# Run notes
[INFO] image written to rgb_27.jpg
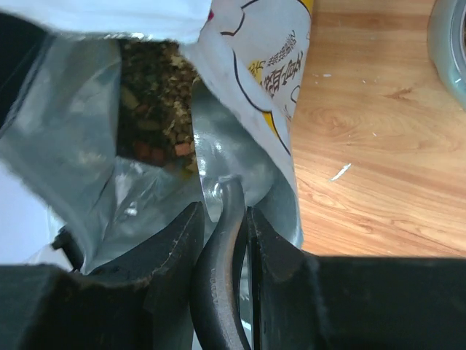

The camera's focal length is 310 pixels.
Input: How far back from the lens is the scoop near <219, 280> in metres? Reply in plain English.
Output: I'd say 0.096 m.
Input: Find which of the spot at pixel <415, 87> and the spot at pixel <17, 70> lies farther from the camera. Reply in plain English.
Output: The farther one is the spot at pixel <415, 87>.
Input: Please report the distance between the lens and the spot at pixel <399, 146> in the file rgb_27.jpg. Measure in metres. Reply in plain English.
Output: About 0.306 m from the camera.
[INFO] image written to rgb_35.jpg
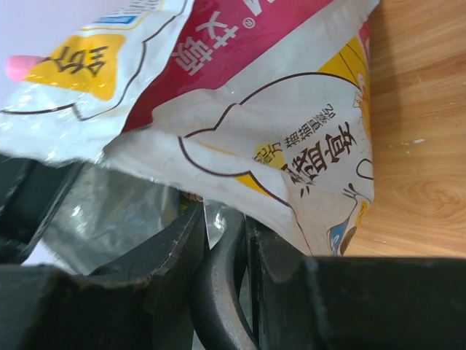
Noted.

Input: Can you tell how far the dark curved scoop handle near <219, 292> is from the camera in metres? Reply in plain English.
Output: About 0.090 m from the camera.
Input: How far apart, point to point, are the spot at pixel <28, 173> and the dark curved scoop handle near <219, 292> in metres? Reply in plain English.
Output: Just about 0.143 m.
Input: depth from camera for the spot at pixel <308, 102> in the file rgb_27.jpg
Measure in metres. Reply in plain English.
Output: The depth is 0.346 m.
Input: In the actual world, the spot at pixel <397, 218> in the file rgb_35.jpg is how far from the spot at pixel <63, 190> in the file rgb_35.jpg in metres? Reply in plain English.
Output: I get 0.269 m.
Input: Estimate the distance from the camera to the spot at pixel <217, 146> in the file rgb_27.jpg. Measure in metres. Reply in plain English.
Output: Its depth is about 0.162 m.
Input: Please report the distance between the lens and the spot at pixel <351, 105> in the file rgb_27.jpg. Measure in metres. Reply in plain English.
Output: 0.321 m.
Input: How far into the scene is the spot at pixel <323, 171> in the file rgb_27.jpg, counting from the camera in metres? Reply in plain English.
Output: 0.355 m from the camera.
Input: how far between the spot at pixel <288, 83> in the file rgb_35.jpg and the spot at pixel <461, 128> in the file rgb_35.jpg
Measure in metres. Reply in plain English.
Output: Roughly 0.143 m.
